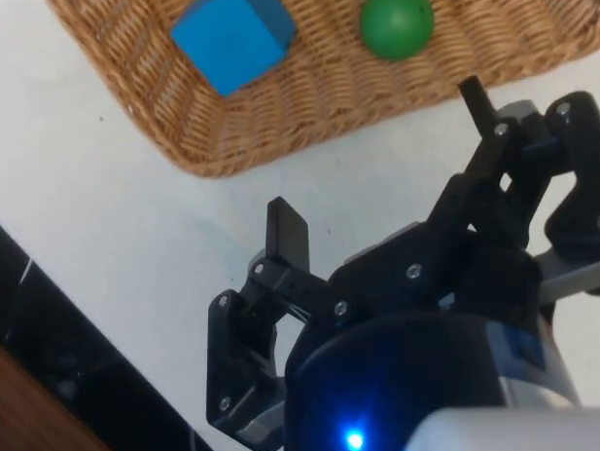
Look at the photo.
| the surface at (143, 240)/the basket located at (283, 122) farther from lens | the surface at (143, 240) |
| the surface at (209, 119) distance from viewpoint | 16.6 inches |
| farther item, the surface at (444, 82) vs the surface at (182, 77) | the surface at (182, 77) |
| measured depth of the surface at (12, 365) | 30.8 inches |
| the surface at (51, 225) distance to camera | 21.6 inches |
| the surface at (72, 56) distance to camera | 17.3 inches |
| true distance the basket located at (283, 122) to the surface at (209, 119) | 2.3 inches |
